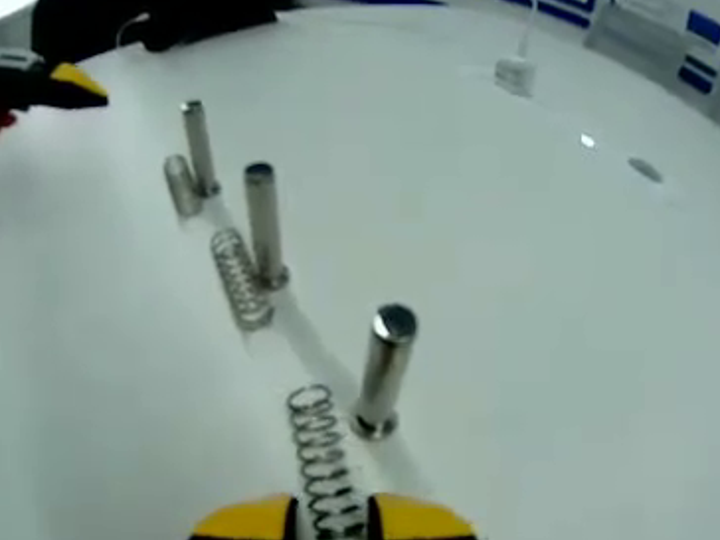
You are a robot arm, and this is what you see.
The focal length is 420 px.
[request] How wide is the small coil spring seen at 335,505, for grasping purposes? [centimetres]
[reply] 1.6
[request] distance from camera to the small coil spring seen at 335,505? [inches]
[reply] 4.8
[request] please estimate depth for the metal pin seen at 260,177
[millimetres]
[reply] 144
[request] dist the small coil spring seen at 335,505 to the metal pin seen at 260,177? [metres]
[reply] 0.116
